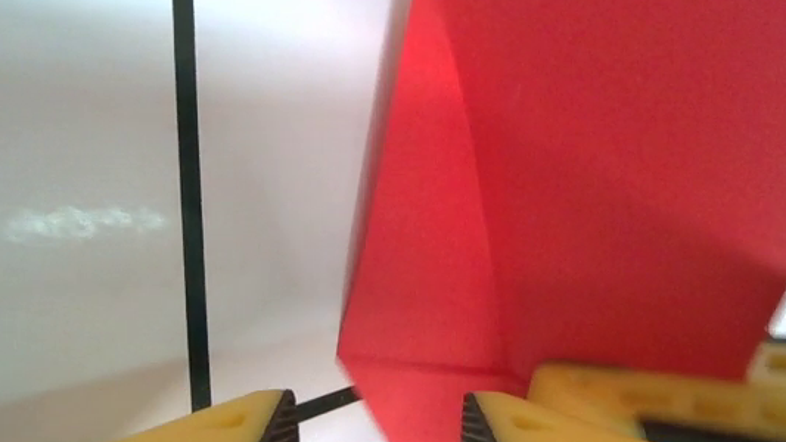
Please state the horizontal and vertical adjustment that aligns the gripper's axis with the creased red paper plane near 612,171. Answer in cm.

right: 4.8 cm, then up: 2.5 cm

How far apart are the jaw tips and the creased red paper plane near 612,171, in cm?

6.9 cm

